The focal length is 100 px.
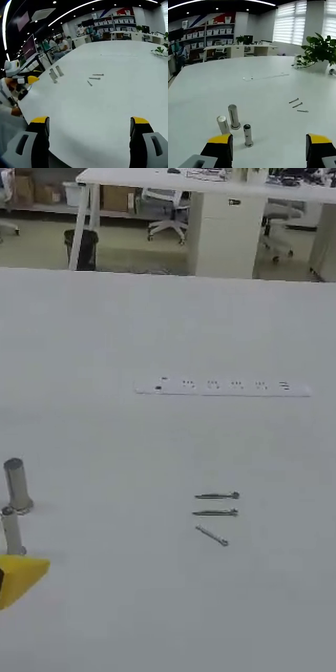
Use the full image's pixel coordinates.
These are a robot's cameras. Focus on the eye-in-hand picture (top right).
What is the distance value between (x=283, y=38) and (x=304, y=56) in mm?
3198

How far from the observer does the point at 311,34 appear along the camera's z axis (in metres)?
2.193

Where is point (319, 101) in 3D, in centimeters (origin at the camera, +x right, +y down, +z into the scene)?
(27.4, 6.9, 33.0)

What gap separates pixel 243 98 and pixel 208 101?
129 millimetres

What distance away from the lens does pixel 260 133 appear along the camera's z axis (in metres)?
0.217

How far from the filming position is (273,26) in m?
3.844

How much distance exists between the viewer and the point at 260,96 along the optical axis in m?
0.367

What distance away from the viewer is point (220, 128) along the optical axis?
182mm

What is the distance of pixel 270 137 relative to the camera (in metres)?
0.205

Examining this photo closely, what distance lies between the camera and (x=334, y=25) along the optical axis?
4.898 feet

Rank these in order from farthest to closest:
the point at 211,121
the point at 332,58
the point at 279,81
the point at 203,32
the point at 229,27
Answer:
the point at 229,27, the point at 203,32, the point at 332,58, the point at 279,81, the point at 211,121

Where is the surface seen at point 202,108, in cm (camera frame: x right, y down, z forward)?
(-16.7, 7.8, 29.5)

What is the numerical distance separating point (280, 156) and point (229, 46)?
300.9 cm

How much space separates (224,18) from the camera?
13.714 feet

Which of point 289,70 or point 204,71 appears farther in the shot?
point 289,70

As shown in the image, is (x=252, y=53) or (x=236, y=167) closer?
(x=236, y=167)

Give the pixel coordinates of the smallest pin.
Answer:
(247,134)

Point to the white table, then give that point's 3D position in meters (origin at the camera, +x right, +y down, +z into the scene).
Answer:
(266, 78), at (0.075, -0.030, 0.526)

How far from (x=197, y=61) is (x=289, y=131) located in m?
5.122
